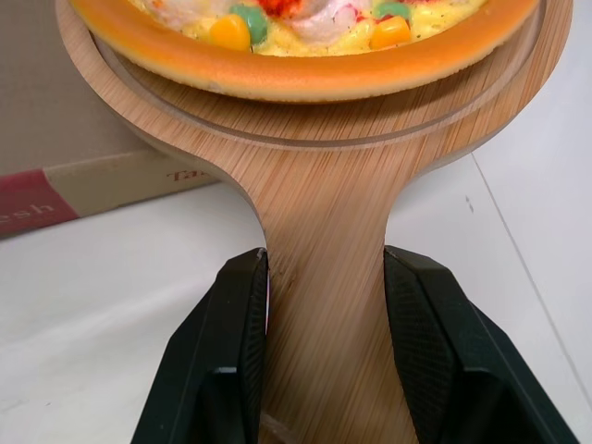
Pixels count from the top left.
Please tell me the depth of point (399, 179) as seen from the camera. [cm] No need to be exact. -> 10 cm.
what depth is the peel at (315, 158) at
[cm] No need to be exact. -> 11 cm.
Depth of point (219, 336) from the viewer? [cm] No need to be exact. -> 6 cm.
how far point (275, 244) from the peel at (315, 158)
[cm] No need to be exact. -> 3 cm.
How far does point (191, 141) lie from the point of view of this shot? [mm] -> 110 mm.
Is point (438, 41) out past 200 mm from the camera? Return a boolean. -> False
